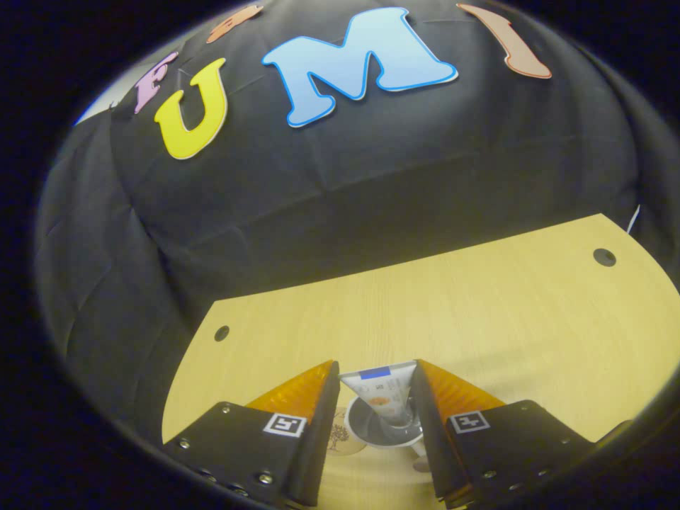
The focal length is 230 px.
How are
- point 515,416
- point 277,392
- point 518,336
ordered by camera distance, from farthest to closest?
point 518,336, point 277,392, point 515,416

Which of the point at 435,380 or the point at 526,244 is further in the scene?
the point at 526,244

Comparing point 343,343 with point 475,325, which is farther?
point 343,343

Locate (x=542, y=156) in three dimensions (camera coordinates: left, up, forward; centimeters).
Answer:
(-39.6, 24.9, 29.9)

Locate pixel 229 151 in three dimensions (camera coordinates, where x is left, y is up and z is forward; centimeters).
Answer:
(28.7, 30.4, 49.3)

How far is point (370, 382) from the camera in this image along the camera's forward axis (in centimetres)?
12.0

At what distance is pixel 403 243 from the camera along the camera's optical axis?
0.503m

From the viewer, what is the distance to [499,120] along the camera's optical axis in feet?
0.972

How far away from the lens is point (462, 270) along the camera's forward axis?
0.369 meters

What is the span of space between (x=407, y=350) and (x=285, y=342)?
0.745 ft

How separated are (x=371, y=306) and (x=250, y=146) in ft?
1.606

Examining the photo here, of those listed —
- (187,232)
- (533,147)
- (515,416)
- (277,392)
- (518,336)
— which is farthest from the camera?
(187,232)

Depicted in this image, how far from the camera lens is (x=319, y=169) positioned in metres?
0.470

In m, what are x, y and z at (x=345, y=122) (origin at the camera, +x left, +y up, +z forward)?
(-0.002, 0.299, 0.397)

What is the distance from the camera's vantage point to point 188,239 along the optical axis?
71.3cm

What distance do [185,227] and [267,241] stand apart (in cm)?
35.5

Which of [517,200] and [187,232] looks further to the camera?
[187,232]

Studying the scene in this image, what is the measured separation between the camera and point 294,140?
1.464ft

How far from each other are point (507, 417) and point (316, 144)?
1.720 feet

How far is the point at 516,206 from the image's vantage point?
0.381 m

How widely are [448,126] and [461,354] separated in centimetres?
43.4

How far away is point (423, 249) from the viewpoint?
0.496 metres

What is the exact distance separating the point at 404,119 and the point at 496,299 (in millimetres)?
392
